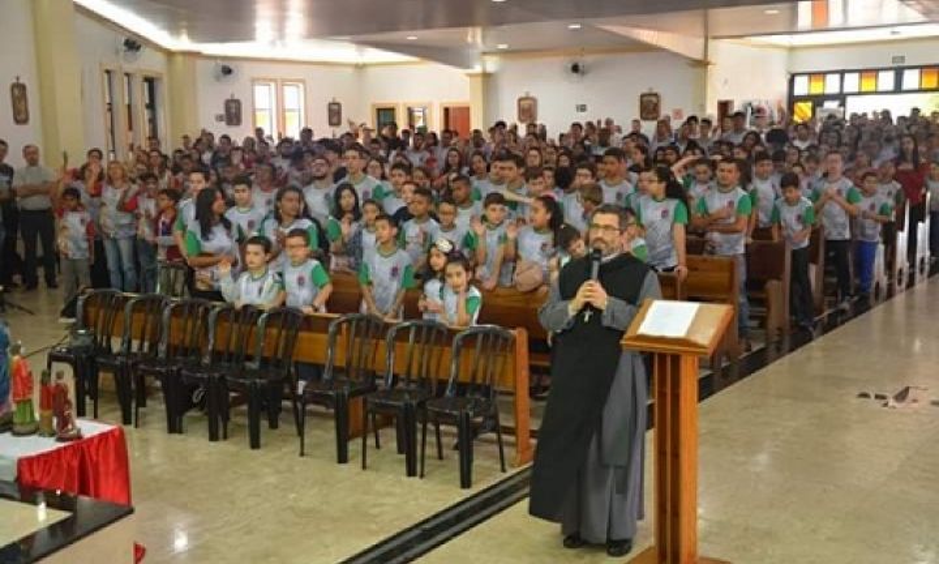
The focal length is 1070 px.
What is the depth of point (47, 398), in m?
4.430
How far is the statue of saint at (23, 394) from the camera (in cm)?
438.7
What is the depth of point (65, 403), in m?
4.352
